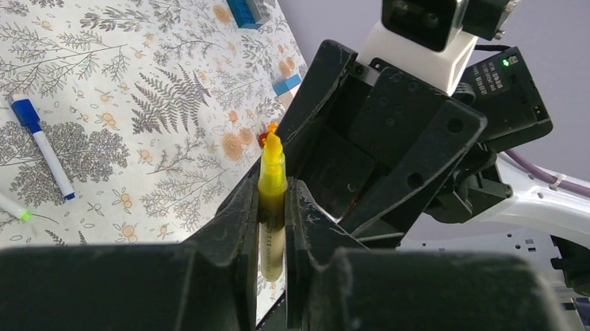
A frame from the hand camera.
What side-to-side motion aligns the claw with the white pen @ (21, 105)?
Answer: Left: 24.3 centimeters
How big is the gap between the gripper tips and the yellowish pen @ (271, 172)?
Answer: 3.2 centimeters
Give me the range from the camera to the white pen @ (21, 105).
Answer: 31.8 centimeters
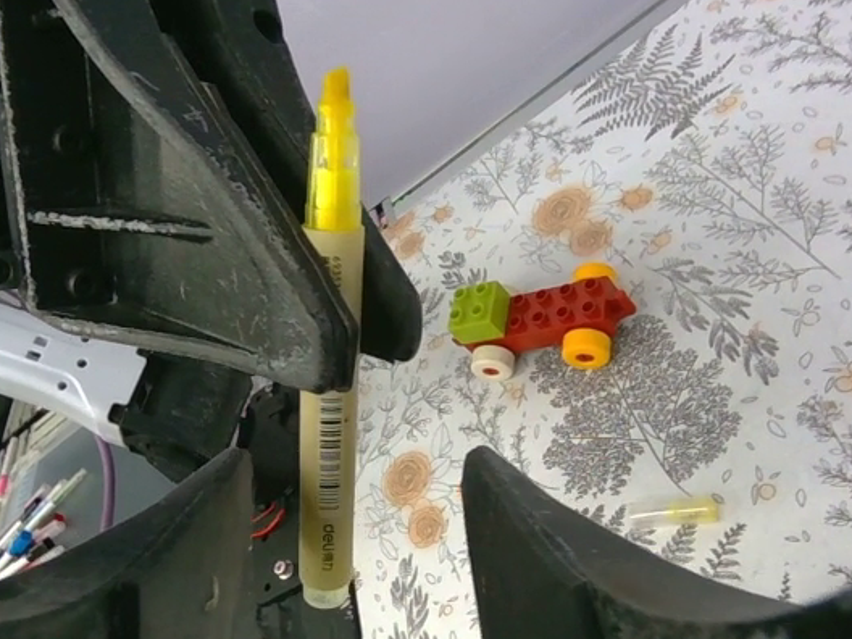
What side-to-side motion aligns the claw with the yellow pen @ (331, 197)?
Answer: Left: 0.4 centimeters
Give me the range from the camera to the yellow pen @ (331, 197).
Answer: 12.4 centimeters
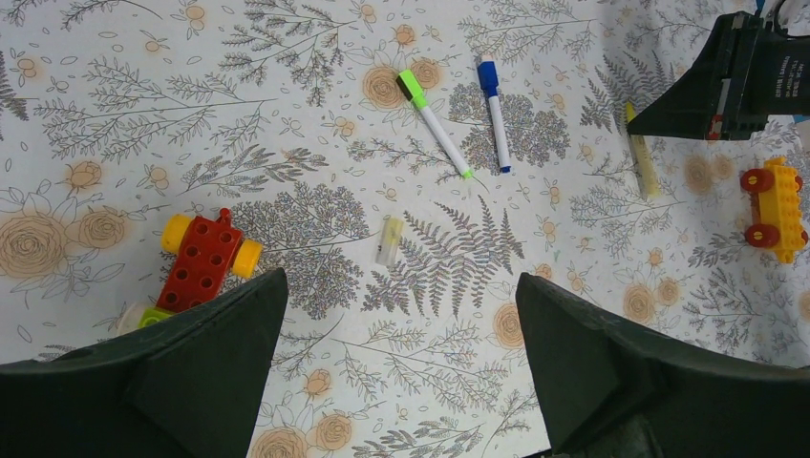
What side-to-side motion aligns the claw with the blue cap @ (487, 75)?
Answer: Right: 7.6 centimeters
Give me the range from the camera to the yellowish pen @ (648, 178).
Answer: 43.1 centimeters
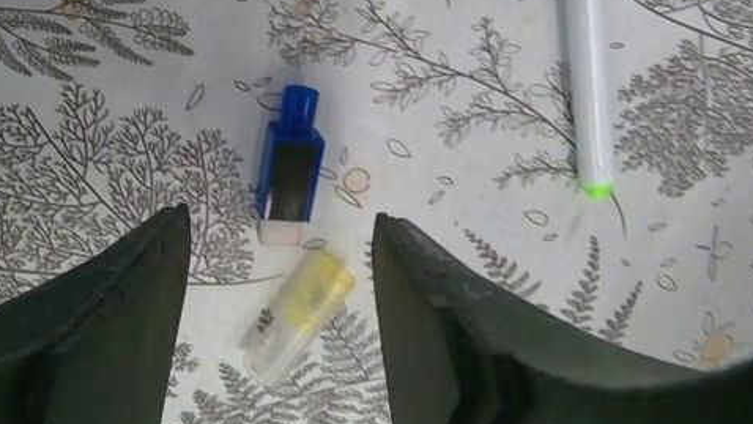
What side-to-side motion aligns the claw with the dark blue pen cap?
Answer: Right: 0.5 centimeters
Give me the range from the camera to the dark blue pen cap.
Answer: 16.5 centimeters
